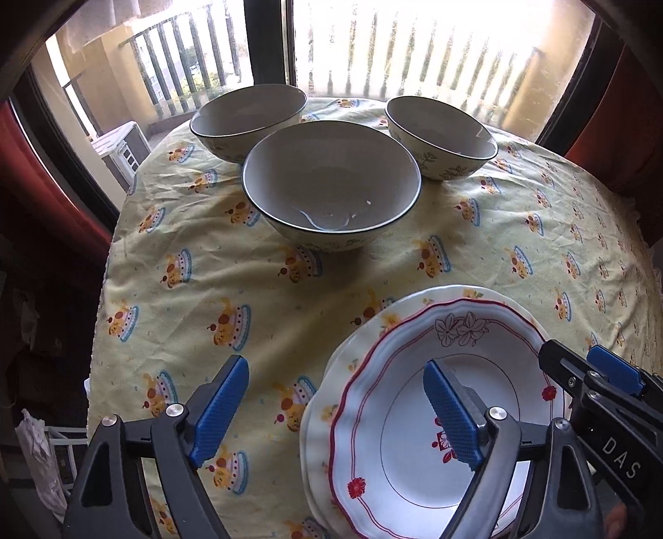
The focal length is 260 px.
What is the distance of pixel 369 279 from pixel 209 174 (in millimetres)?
219

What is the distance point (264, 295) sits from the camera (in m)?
0.196

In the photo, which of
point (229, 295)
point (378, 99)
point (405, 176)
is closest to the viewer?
point (405, 176)

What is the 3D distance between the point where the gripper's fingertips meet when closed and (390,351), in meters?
0.031

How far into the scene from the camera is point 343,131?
18.8cm

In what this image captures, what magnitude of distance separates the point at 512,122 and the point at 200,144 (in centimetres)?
252.1

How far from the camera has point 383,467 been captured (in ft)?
0.416

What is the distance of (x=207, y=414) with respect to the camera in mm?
71

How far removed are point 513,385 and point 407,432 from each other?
9.0cm

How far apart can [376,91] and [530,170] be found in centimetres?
181.1

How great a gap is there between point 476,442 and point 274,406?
0.460ft

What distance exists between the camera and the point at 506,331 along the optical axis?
5.67 inches

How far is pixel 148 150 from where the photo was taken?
1009 mm

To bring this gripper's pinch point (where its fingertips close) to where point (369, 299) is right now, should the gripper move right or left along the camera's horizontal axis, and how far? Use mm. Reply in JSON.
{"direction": "right", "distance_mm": 28}

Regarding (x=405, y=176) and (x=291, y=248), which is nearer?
(x=405, y=176)

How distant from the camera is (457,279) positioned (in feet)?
0.682

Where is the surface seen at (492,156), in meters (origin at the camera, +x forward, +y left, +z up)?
(0.187, -0.154, 0.130)

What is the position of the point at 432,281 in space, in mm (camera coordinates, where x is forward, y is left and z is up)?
(208, -85, 7)

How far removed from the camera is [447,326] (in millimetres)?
144

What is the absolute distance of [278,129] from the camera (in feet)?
0.629

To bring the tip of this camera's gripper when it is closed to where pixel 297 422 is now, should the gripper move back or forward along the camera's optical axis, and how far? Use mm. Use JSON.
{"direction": "forward", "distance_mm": 29}

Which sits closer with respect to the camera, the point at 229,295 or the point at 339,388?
the point at 339,388

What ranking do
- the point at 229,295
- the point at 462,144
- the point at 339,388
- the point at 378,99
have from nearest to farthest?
1. the point at 339,388
2. the point at 229,295
3. the point at 462,144
4. the point at 378,99

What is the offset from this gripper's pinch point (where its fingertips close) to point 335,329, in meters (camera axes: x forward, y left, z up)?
(0.057, -0.002, 0.005)

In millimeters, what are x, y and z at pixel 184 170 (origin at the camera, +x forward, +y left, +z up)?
(251, 186, 148)

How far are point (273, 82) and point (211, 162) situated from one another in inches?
11.78
